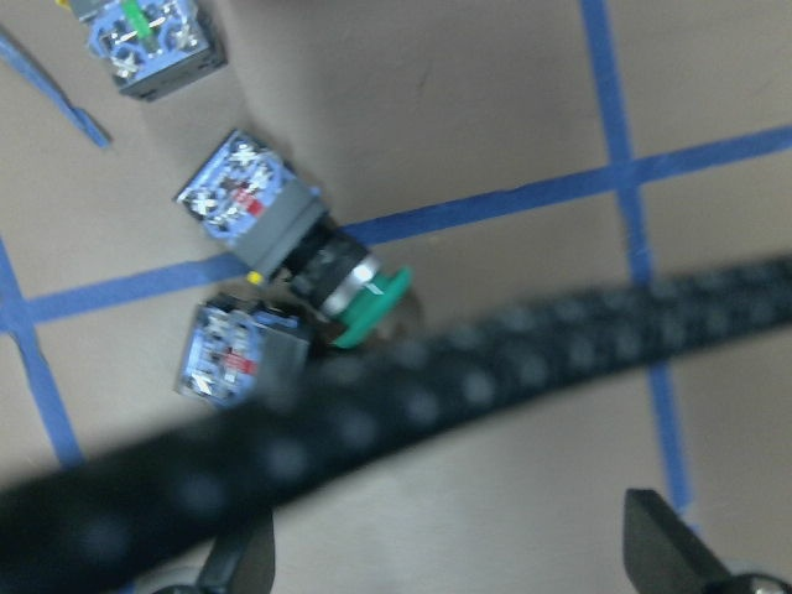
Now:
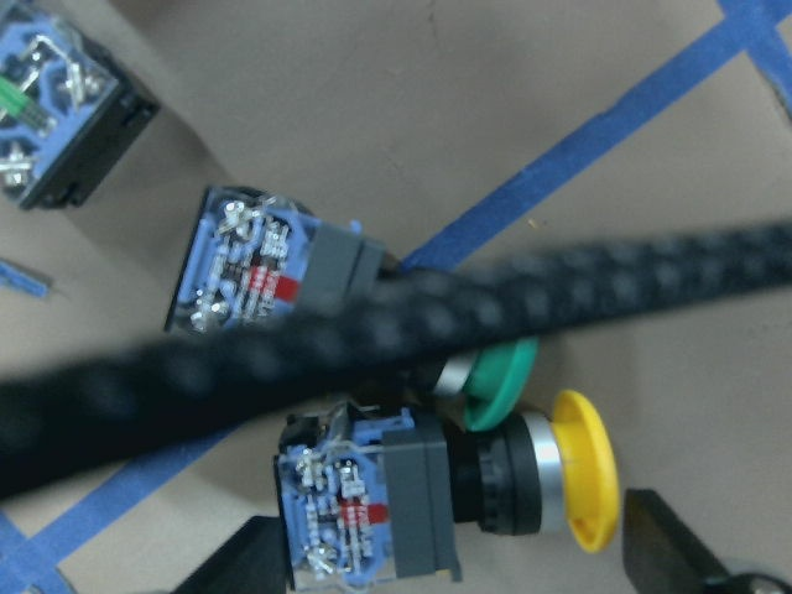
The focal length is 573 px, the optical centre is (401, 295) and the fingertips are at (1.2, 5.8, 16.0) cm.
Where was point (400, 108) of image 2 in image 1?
[378, 130]
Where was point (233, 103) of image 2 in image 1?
[274, 79]
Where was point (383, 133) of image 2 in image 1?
[360, 140]
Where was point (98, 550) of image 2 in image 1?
[66, 325]
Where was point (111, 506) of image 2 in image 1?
[86, 301]
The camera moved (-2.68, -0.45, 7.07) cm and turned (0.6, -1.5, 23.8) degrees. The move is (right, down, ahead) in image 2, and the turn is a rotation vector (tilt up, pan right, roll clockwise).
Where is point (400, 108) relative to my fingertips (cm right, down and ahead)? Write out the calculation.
Same point in image 1: (378, 130)
Lens distortion: small
With the camera's turn undone = (378, 130) rotated by (-0.6, 1.5, -23.8) degrees = (330, 157)
Parallax in x = 330 - 400 = -70 px
Pixels from centre = 330 - 401 = -71 px
Depth = (focal length * move right - pixels from centre * move ahead) / parallax = (573 * (-2.68) - (-71) * 7.07) / (-70) = (-1535.64 - (-501.97)) / (-70) = -1033.67 / (-70) = 14.8 cm
Right of the camera = (x - centre x) * depth / focal length = (400 - 401) * 14.8 / 573 = 0.0 cm
Down from the camera = (y - centre y) * depth / focal length = (108 - 295) * 14.8 / 573 = -4.8 cm
From the fingertips = (right, down, depth) - fingertips = (0.0, -4.8, 14.8) - (1.2, 5.8, 16.0) = (-1.2, -10.6, -1.2) cm
Between the fingers? no
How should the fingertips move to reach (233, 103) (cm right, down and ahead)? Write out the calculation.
Same point in image 1: (274, 79)
Lens distortion: small
With the camera's turn undone = (274, 79) rotated by (-0.6, 1.5, -23.8) degrees = (215, 153)
Parallax in y = 153 - 103 = 50 px
Pixels from centre = 153 - 295 = -142 px
Depth = (focal length * move down - pixels from centre * move ahead) / parallax = (573 * (-0.45) - (-142) * 7.07) / 50 = (-257.85 - (-1003.94)) / 50 = 746.09 / 50 = 14.9 cm
Right of the camera = (x - centre x) * depth / focal length = (233 - 401) * 14.9 / 573 = -4.4 cm
Down from the camera = (y - centre y) * depth / focal length = (103 - 295) * 14.9 / 573 = -5.0 cm
From the fingertips = (right, down, depth) - fingertips = (-4.4, -5.0, 14.9) - (1.2, 5.8, 16.0) = (-5.6, -10.8, -1.1) cm
Between the fingers? no
